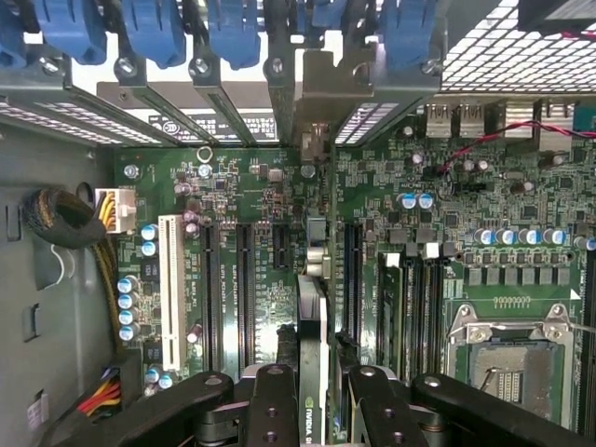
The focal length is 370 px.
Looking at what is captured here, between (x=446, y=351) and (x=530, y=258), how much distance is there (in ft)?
0.240

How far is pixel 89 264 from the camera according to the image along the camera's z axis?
193 mm

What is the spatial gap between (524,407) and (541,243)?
99 millimetres

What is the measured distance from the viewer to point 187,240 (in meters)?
0.207

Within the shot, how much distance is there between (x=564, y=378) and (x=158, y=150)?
0.897 ft

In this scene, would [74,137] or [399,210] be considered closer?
[74,137]

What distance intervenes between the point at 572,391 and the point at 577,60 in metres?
0.192

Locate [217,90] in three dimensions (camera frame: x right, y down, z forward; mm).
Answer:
(-23, -40, 106)

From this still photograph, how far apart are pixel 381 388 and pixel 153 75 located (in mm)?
102

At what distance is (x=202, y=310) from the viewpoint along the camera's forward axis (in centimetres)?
21.0

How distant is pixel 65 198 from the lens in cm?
16.3

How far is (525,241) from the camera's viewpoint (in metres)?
0.207

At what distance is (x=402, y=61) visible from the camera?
92 mm

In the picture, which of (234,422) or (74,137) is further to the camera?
(74,137)

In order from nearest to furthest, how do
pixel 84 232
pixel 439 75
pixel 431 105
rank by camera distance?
pixel 439 75 → pixel 84 232 → pixel 431 105

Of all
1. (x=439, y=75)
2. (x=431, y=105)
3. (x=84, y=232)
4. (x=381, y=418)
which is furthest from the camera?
(x=431, y=105)

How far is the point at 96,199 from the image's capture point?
18.3 centimetres

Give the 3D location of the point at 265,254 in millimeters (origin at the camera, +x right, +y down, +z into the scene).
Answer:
(-18, 15, 211)

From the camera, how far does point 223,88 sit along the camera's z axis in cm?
10.6

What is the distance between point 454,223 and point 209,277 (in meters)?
0.144

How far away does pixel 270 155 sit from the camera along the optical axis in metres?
0.208

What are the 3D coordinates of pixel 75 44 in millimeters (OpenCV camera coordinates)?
(-52, -44, 86)

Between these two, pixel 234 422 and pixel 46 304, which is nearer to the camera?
pixel 234 422
